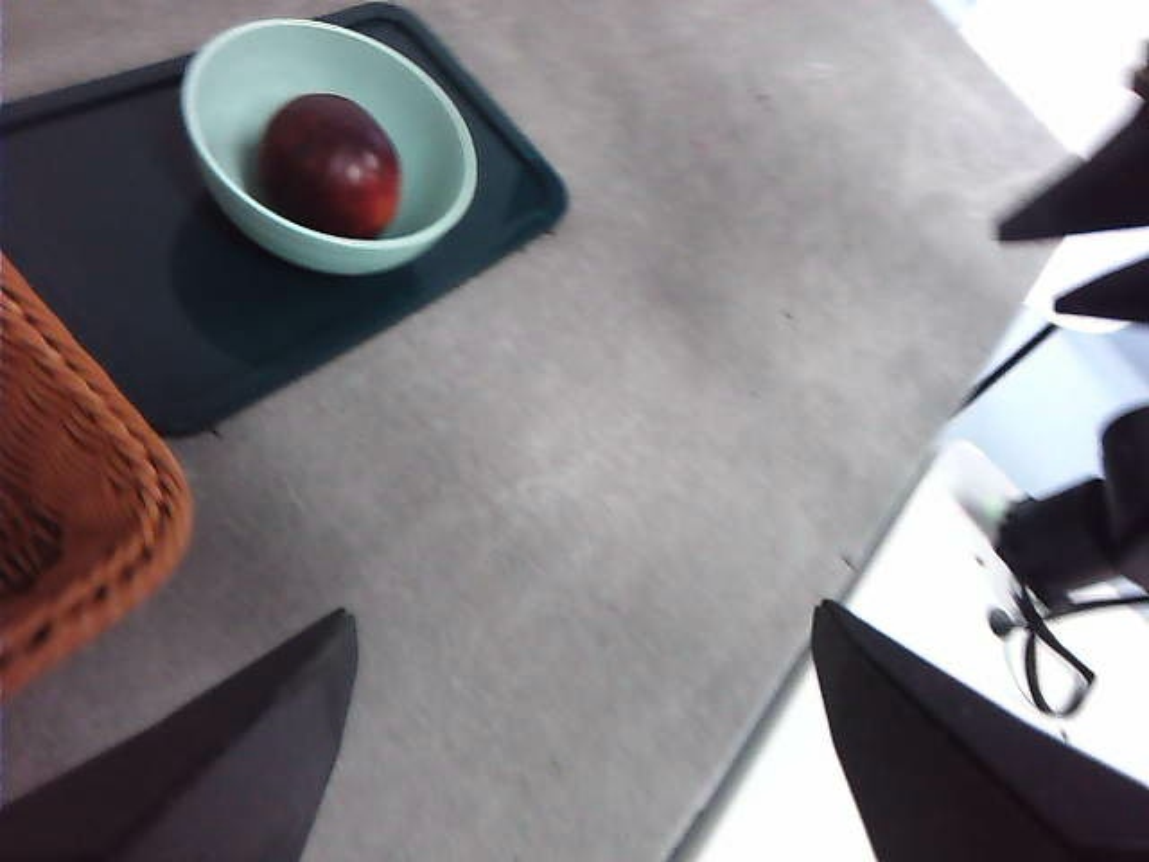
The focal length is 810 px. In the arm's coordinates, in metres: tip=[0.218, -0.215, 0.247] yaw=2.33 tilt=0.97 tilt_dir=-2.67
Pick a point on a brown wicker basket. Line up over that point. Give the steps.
Brown wicker basket: at (94, 492)
Where the gripper would land: (354, 811)
Error right in the picture ≈ -0.104 m
Error up in the picture ≈ 0.084 m
Picture right, in the arm's axes = (cos(yaw), sin(yaw)) = (cos(2.33), sin(2.33)) = (-0.688, 0.725)
Picture up, in the arm's axes = (-sin(yaw), cos(yaw)) = (-0.725, -0.688)
Move = error right × picture right + error up × picture up = -0.104 × (-0.688, 0.725) + 0.084 × (-0.725, -0.688) = (0.011, -0.133) m
New position = tip + move = (0.218, -0.215) + (0.011, -0.133) = (0.229, -0.348) m
Distance to move = √(0.011² + (-0.133)²) = 0.133 m
Lined up before the move (within 0.02 m)? 0.133 ≥ 0.02, so no
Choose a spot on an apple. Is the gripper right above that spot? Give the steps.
Apple: at (329, 160)
Where the gripper would land: (354, 811)
Error right in the picture ≈ -0.058 m
Error up in the picture ≈ 0.244 m
Picture right, in the arm's axes = (cos(yaw), sin(yaw)) = (cos(2.33), sin(2.33)) = (-0.688, 0.725)
Picture up, in the arm's axes = (-sin(yaw), cos(yaw)) = (-0.725, -0.688)
Move = error right × picture right + error up × picture up = -0.058 × (-0.688, 0.725) + 0.244 × (-0.725, -0.688) = (-0.137, -0.210) m
New position = tip + move = (0.218, -0.215) + (-0.137, -0.210) = (0.081, -0.425) m
Distance to move = √((-0.137)² + (-0.210)²) = 0.251 m
Lined up (within 0.02 m)? 0.251 ≥ 0.02, so no
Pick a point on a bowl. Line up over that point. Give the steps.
Bowl: at (261, 63)
Where the gripper would land: (354, 811)
Error right in the picture ≈ -0.096 m
Error up in the picture ≈ 0.300 m
Picture right, in the arm's axes = (cos(yaw), sin(yaw)) = (cos(2.33), sin(2.33)) = (-0.688, 0.725)
Picture up, in the arm's axes = (-sin(yaw), cos(yaw)) = (-0.725, -0.688)
Move = error right × picture right + error up × picture up = -0.096 × (-0.688, 0.725) + 0.300 × (-0.725, -0.688) = (-0.151, -0.276) m
New position = tip + move = (0.218, -0.215) + (-0.151, -0.276) = (0.067, -0.491) m
Distance to move = √((-0.151)² + (-0.276)²) = 0.315 m
Lined up before the move (within 0.02 m)? 0.315 ≥ 0.02, so no
